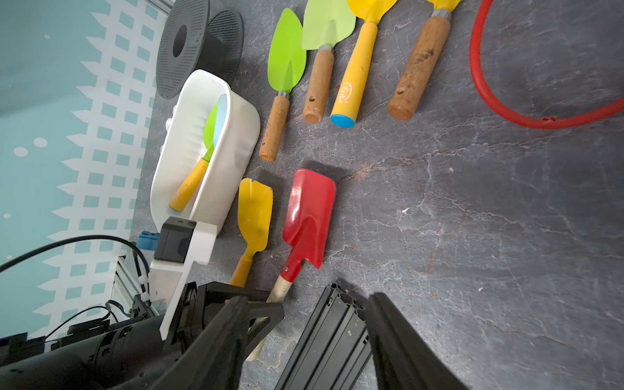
The TCP must translate sideways to align with the yellow shovel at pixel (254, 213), by 75mm left.
Along the camera's viewing axis, the yellow shovel is 302mm out.
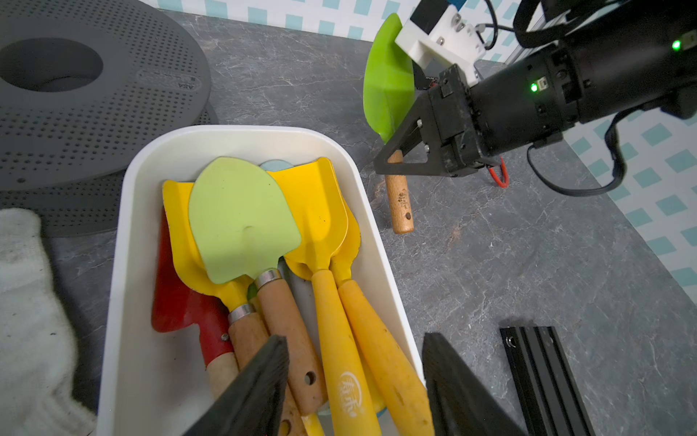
The TCP must translate sideways to align with the pale green blade at pixel (241, 218), by 87mm left.
Along the camera's viewing axis, the pale green blade at pixel (241, 218) is 193mm out.
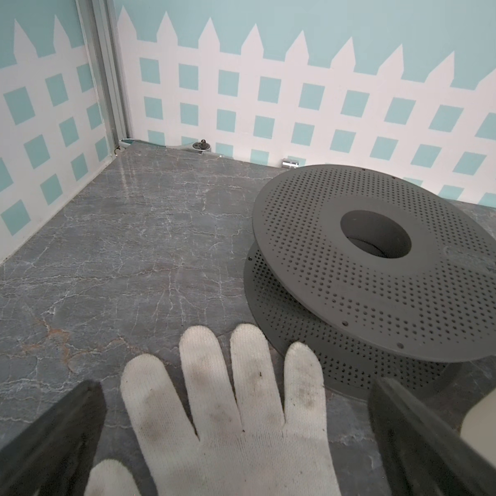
The TCP must translate sideways to align with the white glove at pixel (244, 447), by 7mm right.
Along the camera's viewing axis, the white glove at pixel (244, 447) is 163mm out.
